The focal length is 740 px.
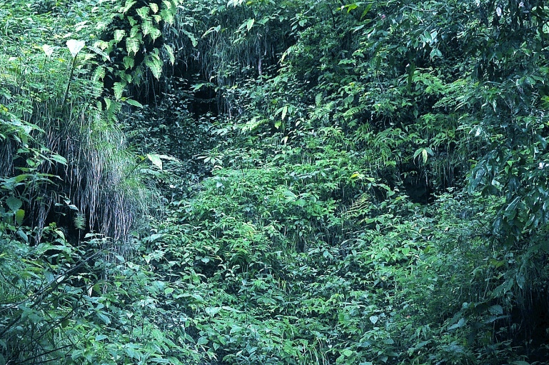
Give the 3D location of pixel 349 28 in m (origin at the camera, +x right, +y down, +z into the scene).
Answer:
(1.04, -2.12, 10.52)

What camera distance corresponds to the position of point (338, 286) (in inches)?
309

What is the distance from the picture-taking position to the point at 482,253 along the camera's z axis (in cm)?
650

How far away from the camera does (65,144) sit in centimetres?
749

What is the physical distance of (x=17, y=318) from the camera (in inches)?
163

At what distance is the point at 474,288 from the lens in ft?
20.9

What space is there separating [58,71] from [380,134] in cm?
412

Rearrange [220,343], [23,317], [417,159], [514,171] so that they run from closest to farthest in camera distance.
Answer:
[23,317], [514,171], [220,343], [417,159]

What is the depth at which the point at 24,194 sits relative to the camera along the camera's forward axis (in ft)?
23.2

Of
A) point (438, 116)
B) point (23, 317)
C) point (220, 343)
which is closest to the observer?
point (23, 317)

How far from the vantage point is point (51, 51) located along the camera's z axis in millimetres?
7912

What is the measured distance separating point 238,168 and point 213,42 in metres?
2.71

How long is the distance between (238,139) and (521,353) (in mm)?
5668

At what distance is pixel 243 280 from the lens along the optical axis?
7.92 m

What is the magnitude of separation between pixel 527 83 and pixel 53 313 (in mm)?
3629

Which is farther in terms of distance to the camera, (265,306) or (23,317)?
(265,306)

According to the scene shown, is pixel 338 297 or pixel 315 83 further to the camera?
pixel 315 83

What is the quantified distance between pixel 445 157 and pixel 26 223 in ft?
16.6

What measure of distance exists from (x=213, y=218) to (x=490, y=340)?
3.77 meters

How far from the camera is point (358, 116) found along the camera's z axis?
10.4 meters

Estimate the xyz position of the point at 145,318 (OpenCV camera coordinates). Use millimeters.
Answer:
(-1142, 1201, 6439)

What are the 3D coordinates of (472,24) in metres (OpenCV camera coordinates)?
(1.54, -1.22, 5.94)
